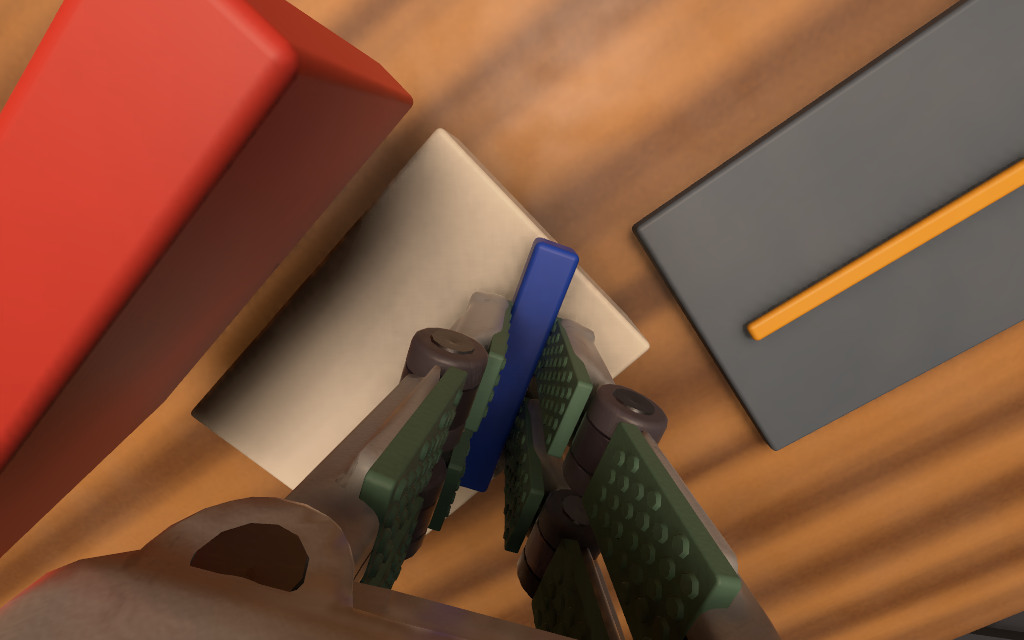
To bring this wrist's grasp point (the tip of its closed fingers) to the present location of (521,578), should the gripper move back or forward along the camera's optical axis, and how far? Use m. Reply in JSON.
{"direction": "back", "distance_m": 0.025}

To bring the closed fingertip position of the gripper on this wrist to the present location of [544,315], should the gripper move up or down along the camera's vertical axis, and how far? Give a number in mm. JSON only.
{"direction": "up", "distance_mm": 26}

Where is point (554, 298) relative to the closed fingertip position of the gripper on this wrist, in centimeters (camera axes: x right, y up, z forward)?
(1.4, 3.1, 0.3)

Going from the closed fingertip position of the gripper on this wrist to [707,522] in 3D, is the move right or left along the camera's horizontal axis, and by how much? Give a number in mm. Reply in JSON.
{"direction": "right", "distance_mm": 29}

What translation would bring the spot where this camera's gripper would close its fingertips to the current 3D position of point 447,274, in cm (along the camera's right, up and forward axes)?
(-2.0, 3.9, 1.5)

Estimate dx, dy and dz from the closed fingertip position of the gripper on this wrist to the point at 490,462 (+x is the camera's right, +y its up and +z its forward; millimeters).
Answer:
(-6, -25, 21)

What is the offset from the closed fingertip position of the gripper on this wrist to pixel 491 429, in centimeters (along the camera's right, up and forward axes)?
(-0.5, -1.2, 1.7)

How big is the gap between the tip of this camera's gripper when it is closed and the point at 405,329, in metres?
0.05

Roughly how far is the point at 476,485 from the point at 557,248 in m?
0.09

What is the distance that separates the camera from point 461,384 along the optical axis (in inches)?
2.97

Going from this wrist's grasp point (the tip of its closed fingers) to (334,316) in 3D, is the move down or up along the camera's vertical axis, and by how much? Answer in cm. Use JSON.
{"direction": "up", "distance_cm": 2.5}

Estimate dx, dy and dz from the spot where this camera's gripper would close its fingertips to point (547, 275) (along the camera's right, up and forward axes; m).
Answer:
(0.012, 0.037, 0.001)

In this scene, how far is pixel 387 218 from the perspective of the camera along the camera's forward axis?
13.7cm

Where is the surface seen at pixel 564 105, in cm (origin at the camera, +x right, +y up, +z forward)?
(1.9, 7.8, 15.8)

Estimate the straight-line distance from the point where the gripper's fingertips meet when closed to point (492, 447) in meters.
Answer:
0.03

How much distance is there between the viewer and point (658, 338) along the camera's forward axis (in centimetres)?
18.5

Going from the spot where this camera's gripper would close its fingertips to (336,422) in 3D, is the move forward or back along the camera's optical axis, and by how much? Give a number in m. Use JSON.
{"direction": "forward", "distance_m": 0.033}

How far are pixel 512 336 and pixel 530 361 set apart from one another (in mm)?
10

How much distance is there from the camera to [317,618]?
0.099ft
